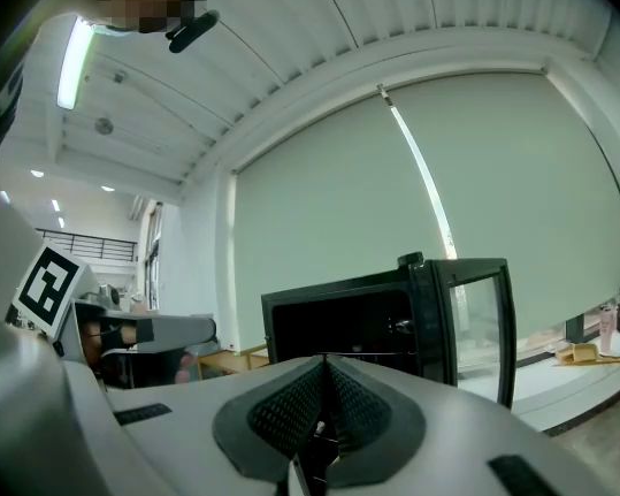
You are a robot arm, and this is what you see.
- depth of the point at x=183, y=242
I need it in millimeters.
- ~2094 mm.
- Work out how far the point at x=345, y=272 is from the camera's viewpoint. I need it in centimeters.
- ~107.4 cm.
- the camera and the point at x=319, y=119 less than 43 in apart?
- No.
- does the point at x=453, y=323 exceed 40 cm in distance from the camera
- No.
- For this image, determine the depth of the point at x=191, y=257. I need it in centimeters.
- ~186.5 cm.
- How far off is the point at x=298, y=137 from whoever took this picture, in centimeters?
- ~155.9 cm.
